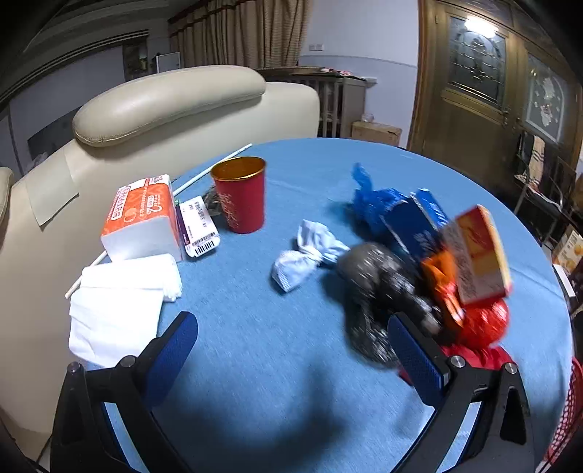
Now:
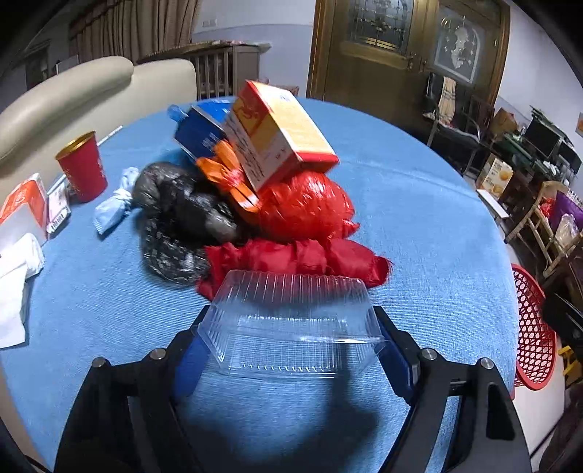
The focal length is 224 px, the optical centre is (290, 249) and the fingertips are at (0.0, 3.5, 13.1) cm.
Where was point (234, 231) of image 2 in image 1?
[438, 332]
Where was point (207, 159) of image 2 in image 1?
[432, 265]
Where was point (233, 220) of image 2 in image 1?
[440, 322]
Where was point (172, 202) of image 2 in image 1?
[394, 294]
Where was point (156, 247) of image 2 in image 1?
[371, 331]
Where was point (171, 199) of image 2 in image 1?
[393, 292]
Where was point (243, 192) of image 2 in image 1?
[454, 303]
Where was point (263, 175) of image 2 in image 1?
[475, 295]
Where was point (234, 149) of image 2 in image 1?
[453, 261]
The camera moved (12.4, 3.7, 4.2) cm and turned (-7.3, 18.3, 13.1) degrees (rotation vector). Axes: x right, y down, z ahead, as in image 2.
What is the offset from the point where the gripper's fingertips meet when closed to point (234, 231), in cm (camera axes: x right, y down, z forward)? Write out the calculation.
Same point in image 1: (438, 332)
Lens distortion: too large to triangulate
Depth by eye ~ 15.5 cm
Right of the camera = (x - centre x) * depth / focal length = (234 - 290) * 15.5 / 224 = -3.9 cm
Down from the camera = (y - centre y) * depth / focal length = (231 - 249) * 15.5 / 224 = -1.2 cm
Offset = (right, down, depth) - fingertips = (-3.9, -1.2, 15.5) - (0.0, 3.5, 13.1) = (-3.9, -4.7, 2.4) cm
Between the fingers? no
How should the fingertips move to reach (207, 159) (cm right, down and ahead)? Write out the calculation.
Same point in image 1: (432, 265)
Lens distortion: too large to triangulate
Depth by eye ~ 14.4 cm
Right of the camera ~ -6.0 cm
Down from the camera ~ -6.5 cm
Offset = (right, down, depth) - fingertips = (-6.0, -6.5, 14.4) - (0.0, 3.5, 13.1) = (-6.0, -10.0, 1.3) cm
Between the fingers? no
